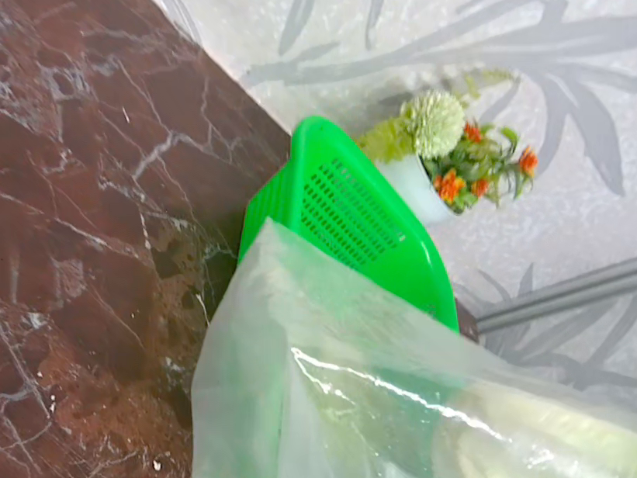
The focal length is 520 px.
the surface at (233, 225) to the surface at (160, 465) straight line: 9.3in
camera depth of the surface at (160, 465): 13.0in
camera distance difference the surface at (585, 196) vs the surface at (226, 271): 14.4in
estimated 3D distance, the surface at (540, 122) to the surface at (585, 196): 6.0in
the surface at (61, 462) camera depth: 10.7in
line length the surface at (226, 271) to the surface at (616, 206): 23.9in
